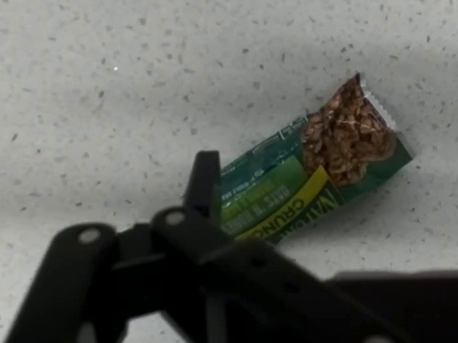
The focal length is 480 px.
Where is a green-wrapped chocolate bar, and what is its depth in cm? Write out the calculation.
Position in the image: (332, 156)
Edge pixels: (278, 132), (332, 209)
Size in the image = √((332 − 278)² + (209 − 132)²) = 94 px
Real size ≈ 4.0 cm
Depth = focal length × real size ÷ size in the image = 480 × 4.0 ÷ 94 = 20.4 cm
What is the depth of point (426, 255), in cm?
25.0
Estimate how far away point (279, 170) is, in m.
0.20
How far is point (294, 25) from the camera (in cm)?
20.3
